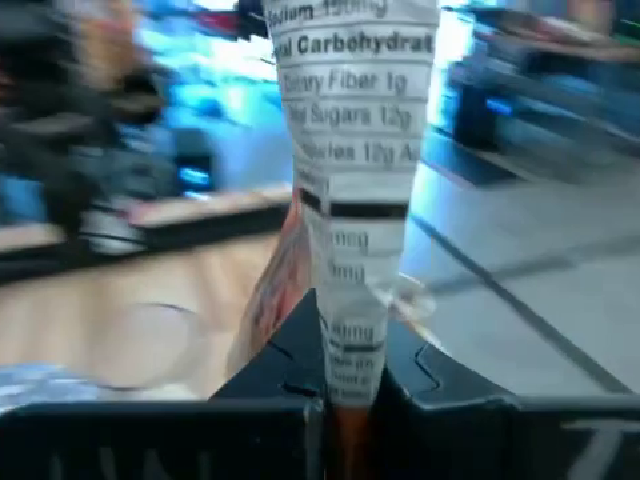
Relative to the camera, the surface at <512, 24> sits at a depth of 320.1 cm.
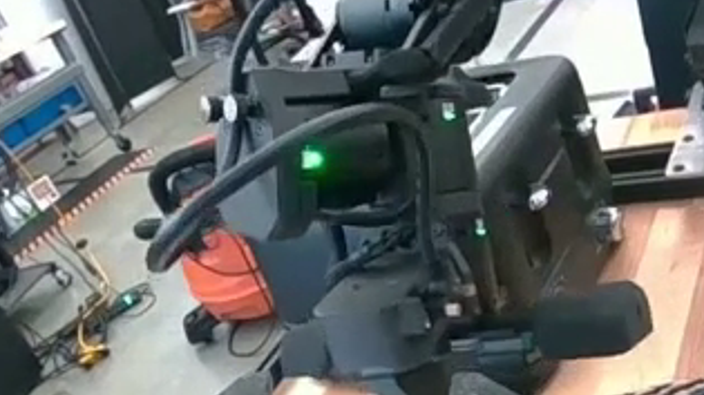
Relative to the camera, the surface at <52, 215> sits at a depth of 378.3 cm.
